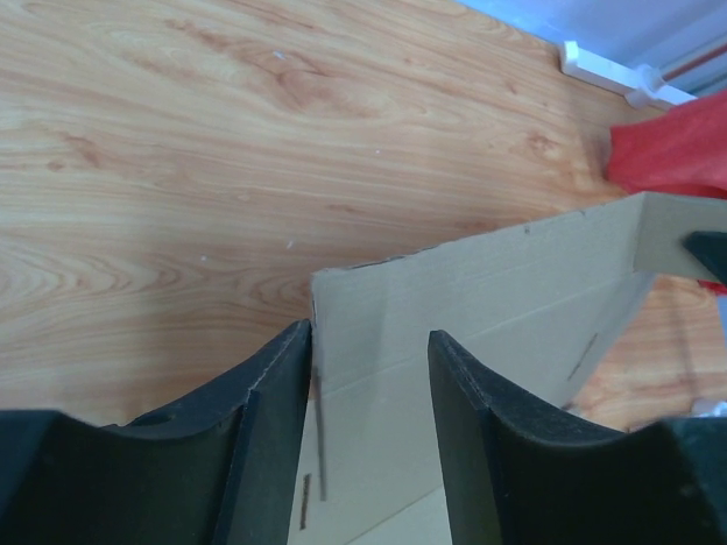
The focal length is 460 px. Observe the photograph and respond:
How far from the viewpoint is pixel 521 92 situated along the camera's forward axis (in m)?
0.53

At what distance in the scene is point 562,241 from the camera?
255 mm

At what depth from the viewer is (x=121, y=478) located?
4.5 cm

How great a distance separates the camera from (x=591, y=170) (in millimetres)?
574

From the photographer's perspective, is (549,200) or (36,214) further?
(549,200)

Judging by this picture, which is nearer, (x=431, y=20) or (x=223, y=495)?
(x=223, y=495)

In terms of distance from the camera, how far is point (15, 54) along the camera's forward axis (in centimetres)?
28.2

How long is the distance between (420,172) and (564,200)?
21.2 cm

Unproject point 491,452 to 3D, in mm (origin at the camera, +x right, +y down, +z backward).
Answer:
(20, 28, -69)

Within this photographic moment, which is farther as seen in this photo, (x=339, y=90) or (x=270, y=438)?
(x=339, y=90)

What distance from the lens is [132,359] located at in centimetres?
27.9

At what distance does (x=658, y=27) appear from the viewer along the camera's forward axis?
59.4 centimetres

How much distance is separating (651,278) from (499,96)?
271mm

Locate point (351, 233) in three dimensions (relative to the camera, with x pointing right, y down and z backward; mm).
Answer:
(-10, -32, -376)

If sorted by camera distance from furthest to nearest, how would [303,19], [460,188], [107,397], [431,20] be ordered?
1. [431,20]
2. [460,188]
3. [303,19]
4. [107,397]

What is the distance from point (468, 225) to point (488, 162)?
0.08 meters

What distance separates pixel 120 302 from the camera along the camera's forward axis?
0.927 feet

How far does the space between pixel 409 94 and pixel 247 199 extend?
0.20 meters

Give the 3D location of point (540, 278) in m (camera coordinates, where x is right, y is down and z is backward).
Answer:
(0.100, 0.004, -0.256)

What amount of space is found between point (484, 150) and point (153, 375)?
377 millimetres

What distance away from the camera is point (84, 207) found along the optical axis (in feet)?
0.93

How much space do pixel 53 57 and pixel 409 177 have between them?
0.911 ft

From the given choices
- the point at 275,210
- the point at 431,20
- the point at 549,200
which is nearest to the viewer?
the point at 275,210
